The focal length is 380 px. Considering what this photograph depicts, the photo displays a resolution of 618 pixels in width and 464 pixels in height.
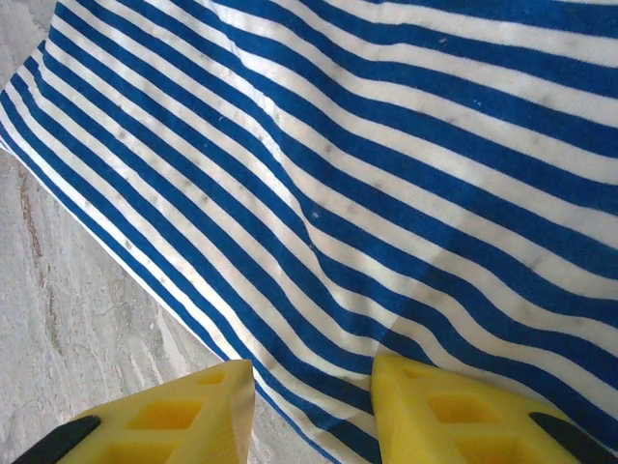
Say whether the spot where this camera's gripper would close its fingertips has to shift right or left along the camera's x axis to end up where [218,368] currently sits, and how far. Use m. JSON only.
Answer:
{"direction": "left", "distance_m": 0.022}

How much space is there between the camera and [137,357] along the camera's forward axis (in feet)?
0.501

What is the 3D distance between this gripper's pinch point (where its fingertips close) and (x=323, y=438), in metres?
0.019

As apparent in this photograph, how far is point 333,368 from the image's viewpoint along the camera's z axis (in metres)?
0.096

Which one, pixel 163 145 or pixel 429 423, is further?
pixel 163 145

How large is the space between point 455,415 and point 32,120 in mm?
179

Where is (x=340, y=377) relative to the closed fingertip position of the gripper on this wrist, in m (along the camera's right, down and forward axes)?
(0.007, 0.001, 0.002)

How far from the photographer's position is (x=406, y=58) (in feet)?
0.284

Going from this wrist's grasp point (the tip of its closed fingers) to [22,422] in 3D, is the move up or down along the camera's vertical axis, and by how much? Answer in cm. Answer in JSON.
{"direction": "down", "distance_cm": 6.7}

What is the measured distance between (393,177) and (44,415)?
21.2cm

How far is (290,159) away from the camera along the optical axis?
3.91 inches

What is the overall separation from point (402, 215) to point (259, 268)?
43 mm

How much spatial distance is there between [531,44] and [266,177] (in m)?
0.068

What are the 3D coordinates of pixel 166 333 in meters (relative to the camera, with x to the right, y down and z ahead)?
(-0.055, 0.039, 0.144)

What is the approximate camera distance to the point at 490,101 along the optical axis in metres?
0.079

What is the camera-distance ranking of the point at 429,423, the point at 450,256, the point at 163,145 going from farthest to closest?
1. the point at 163,145
2. the point at 450,256
3. the point at 429,423

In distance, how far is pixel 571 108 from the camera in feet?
0.236

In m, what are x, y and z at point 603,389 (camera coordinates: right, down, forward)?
(0.055, 0.029, 0.070)

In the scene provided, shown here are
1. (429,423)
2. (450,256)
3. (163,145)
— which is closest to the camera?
(429,423)

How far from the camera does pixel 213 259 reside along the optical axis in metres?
0.112

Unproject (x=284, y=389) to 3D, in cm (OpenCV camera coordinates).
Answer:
(-0.7, 4.2, 10.2)

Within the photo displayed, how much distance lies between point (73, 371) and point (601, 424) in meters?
0.201

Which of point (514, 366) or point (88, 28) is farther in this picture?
point (88, 28)

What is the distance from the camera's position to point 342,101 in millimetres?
95

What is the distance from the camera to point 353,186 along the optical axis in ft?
0.302

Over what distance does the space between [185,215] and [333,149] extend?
0.052 meters
